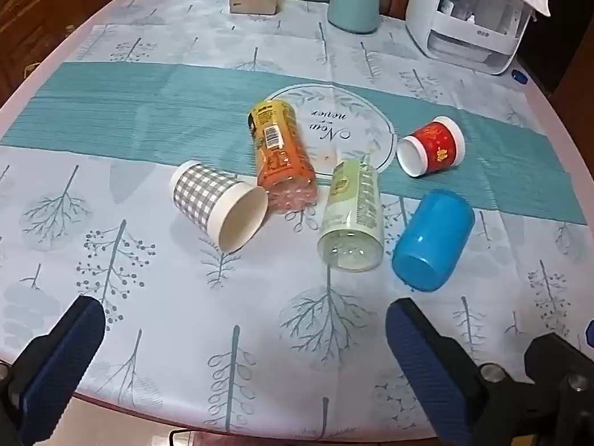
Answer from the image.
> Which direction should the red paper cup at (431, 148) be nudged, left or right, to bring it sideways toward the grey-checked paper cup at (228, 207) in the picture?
Left.
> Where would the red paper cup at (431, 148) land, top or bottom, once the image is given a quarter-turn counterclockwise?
Top.
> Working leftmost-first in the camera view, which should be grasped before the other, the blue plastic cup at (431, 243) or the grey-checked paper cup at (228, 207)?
The grey-checked paper cup.
